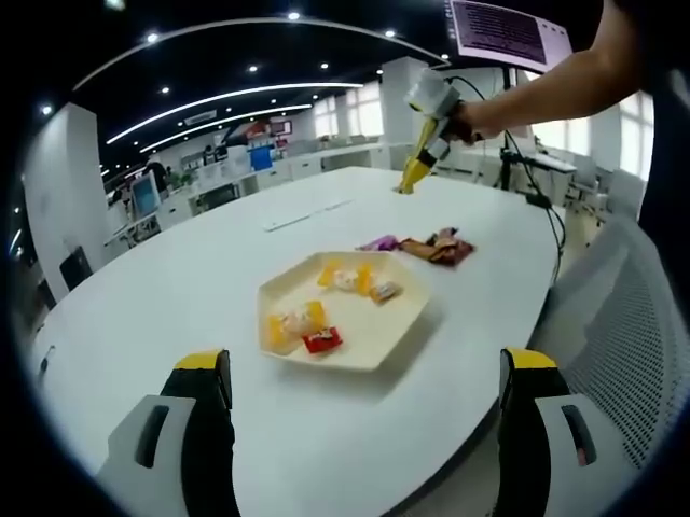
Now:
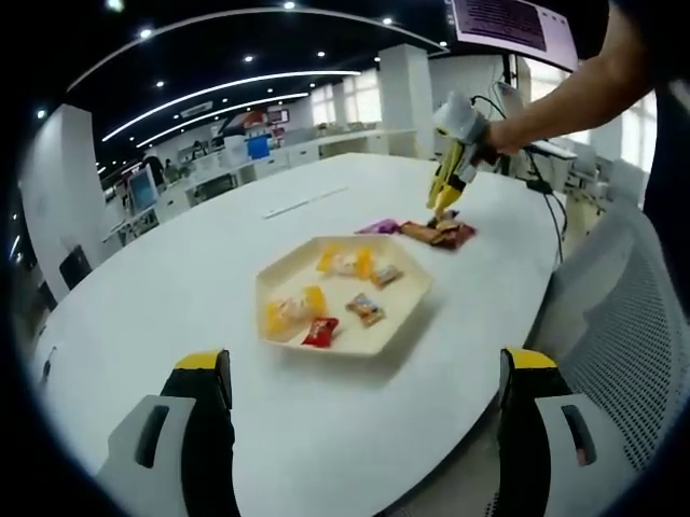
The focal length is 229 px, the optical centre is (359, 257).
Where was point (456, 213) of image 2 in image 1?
[455, 231]
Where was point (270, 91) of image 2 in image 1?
[273, 101]
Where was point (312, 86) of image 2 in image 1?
[315, 98]
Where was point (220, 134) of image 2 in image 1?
[223, 143]
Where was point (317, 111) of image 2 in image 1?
[320, 123]
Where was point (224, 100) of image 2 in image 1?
[228, 109]
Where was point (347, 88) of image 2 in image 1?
[350, 101]
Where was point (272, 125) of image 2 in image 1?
[275, 136]
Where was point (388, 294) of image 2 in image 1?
[387, 310]
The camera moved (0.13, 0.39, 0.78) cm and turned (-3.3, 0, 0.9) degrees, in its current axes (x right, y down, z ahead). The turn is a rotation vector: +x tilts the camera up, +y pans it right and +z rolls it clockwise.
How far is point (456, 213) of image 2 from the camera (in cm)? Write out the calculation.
Same point in image 1: (455, 231)
Lens distortion: too large to triangulate
Depth by eye ≈ 44.8 cm
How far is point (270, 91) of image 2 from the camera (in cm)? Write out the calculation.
Same point in image 1: (273, 101)
Lens distortion: too large to triangulate
Depth by eye ≈ 479.9 cm
